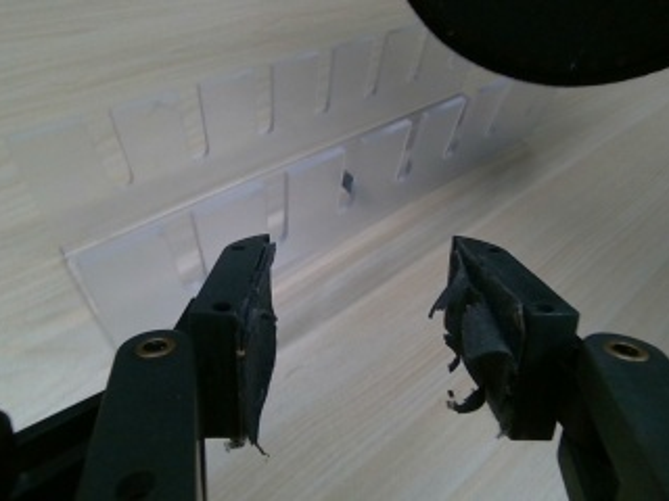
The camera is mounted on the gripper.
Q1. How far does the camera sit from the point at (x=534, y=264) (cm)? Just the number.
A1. 25.5

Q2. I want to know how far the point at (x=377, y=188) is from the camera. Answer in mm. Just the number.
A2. 221

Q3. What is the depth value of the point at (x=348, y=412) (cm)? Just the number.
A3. 18.6

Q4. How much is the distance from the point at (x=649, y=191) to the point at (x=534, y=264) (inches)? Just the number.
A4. 5.2

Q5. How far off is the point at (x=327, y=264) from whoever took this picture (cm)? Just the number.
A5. 23.2

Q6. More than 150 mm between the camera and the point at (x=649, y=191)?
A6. Yes

